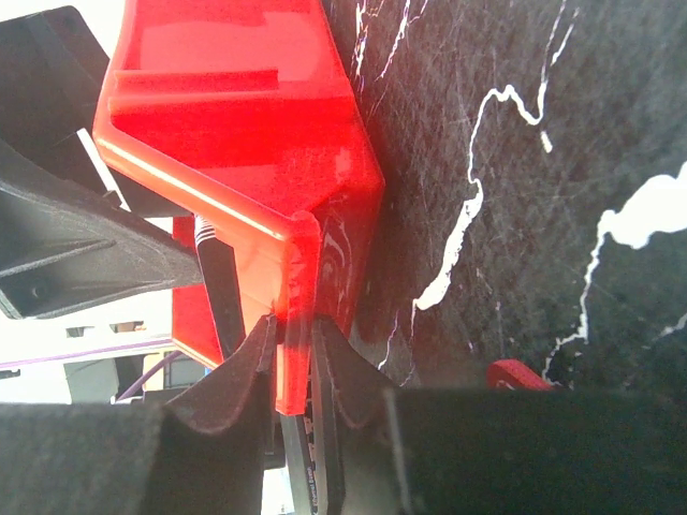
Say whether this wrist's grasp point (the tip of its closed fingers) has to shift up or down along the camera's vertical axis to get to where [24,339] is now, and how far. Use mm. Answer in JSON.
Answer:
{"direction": "down", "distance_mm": 116}

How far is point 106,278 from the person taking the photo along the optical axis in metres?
0.17

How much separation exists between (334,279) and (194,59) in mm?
84

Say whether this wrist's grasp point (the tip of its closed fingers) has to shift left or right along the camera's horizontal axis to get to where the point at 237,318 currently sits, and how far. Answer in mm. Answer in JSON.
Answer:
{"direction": "left", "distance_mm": 21}

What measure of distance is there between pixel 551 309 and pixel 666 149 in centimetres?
3.1

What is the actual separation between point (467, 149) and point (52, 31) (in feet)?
0.61

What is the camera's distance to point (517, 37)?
0.08m

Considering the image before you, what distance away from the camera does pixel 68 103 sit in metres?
0.20

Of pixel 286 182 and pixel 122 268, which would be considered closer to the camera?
pixel 286 182

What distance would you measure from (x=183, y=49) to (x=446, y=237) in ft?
0.35

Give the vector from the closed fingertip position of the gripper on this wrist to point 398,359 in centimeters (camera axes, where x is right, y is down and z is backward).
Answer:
(3.3, 1.3, -0.8)

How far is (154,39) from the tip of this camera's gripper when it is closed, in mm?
106

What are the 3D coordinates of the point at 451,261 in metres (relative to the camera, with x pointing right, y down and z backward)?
(0.025, 0.001, -0.113)

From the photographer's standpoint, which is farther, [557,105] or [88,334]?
[88,334]

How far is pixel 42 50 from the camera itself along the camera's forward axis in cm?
18.7

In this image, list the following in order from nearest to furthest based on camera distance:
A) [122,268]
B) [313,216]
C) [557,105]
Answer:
[557,105]
[313,216]
[122,268]

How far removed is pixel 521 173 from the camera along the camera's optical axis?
84 millimetres

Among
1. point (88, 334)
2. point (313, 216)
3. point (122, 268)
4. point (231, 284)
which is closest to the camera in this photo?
point (313, 216)

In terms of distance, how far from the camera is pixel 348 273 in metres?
0.15

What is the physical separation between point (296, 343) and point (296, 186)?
46mm

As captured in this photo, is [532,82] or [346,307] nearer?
[532,82]

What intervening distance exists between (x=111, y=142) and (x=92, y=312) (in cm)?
73.0

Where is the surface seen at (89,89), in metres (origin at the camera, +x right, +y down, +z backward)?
(-0.112, -0.074, -0.195)

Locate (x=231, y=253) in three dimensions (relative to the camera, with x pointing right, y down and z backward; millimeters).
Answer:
(-33, -1, -135)

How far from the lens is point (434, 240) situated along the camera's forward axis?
121mm

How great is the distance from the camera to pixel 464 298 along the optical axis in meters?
0.11

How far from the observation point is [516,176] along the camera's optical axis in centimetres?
8.5
